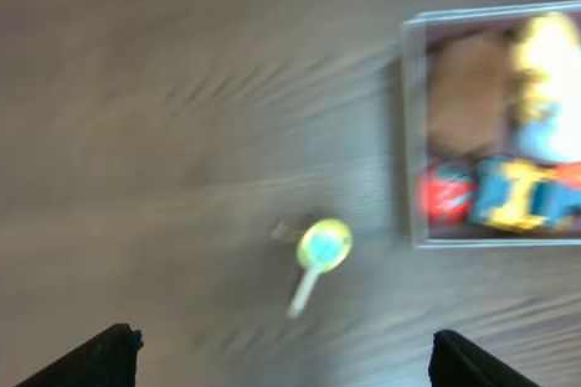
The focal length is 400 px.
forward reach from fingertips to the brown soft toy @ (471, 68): 27.8 cm
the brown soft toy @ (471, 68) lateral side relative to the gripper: right
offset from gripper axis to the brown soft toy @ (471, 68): right by 15.4 cm / up by 2.5 cm
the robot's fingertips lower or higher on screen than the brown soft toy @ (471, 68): lower
